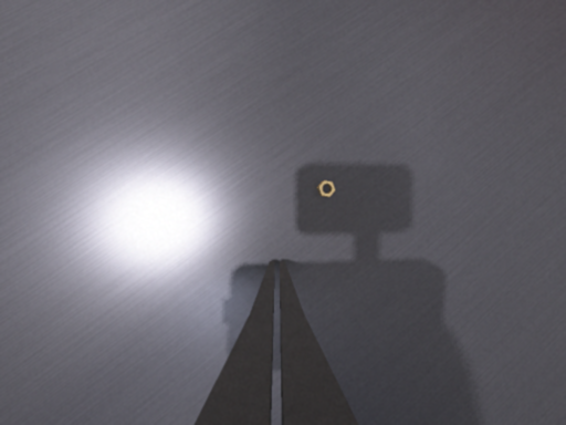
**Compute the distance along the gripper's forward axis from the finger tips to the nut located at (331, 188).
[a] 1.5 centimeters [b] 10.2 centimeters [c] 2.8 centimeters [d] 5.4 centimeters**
a

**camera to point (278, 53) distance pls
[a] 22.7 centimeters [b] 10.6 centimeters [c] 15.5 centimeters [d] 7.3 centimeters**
c

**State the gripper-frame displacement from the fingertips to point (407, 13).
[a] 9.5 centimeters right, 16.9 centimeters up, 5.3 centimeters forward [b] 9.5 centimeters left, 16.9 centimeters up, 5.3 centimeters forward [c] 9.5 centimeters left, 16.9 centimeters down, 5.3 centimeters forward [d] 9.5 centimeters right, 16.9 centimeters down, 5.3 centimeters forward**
a

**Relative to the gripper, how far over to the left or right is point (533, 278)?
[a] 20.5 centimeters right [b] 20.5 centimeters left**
a

